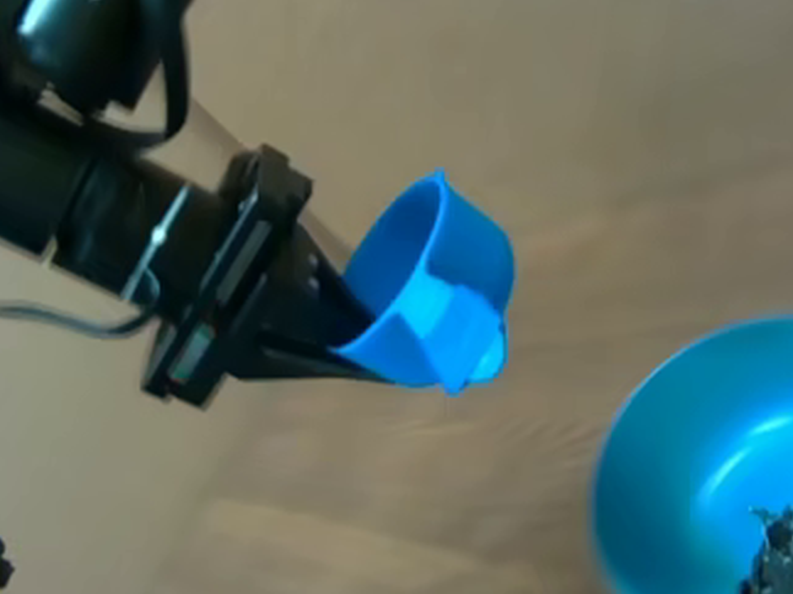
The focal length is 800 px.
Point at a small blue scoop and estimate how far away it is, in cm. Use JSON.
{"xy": [433, 271], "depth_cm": 30.4}
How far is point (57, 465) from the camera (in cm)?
92.9
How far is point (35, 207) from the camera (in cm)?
29.2
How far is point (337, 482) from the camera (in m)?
0.829
